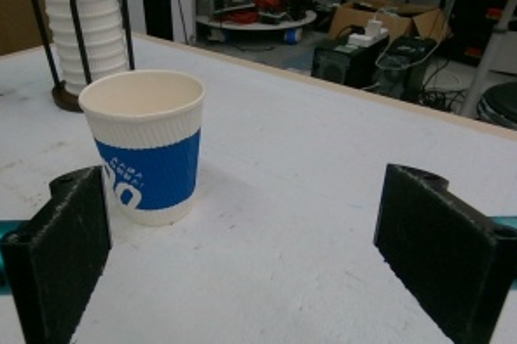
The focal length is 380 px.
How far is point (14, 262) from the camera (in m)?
0.07
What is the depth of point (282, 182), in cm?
31.7
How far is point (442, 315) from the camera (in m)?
0.09
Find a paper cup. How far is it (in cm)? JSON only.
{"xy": [144, 95], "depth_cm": 27.3}
